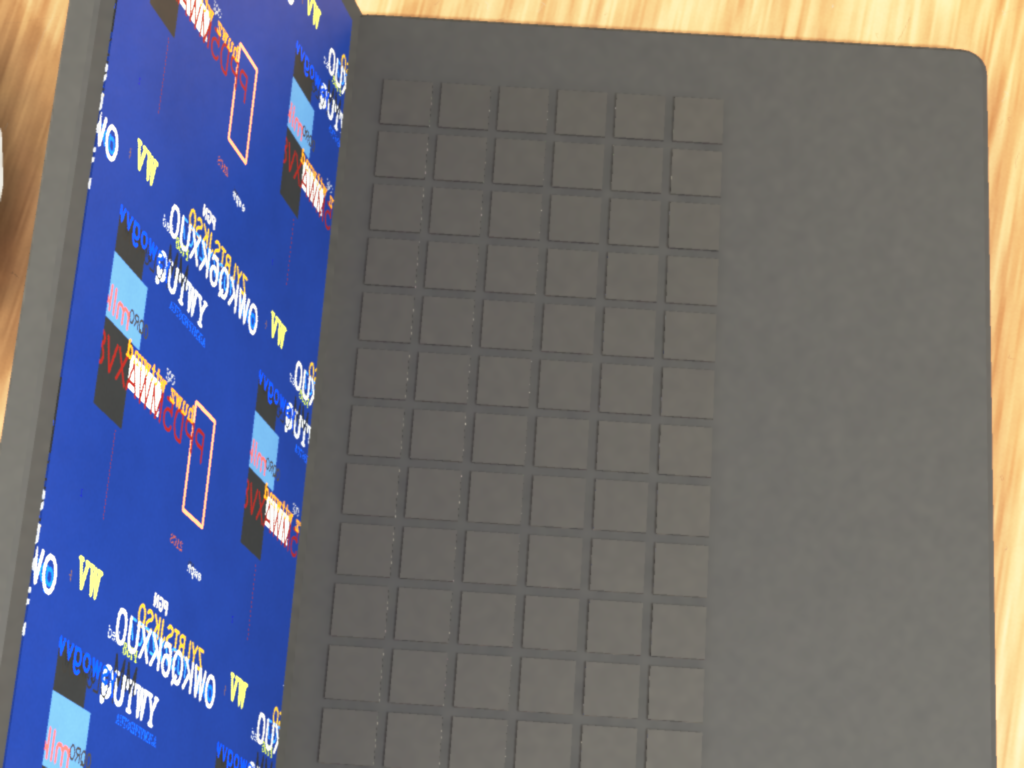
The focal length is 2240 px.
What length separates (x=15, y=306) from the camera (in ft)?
2.353

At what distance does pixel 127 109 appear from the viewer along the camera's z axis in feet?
1.786

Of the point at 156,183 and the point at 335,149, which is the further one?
the point at 335,149

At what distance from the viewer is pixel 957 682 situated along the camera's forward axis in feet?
2.173

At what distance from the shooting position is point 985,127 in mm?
730

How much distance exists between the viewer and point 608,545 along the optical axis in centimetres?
67.6

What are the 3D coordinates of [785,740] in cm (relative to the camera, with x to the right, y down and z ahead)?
(8.0, 10.4, 65.6)

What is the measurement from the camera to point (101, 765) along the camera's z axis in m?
0.522

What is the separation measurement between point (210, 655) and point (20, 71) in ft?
0.817

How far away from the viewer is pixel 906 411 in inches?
27.29

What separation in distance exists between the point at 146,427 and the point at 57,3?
10.07 inches

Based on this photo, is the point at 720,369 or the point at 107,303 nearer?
the point at 107,303

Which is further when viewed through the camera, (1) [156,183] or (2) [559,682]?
(2) [559,682]

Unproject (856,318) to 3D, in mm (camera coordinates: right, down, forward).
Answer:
(108, -21, 704)

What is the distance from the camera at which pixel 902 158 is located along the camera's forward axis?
725mm

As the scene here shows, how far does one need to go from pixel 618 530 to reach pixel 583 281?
8.3cm

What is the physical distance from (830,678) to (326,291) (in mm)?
195
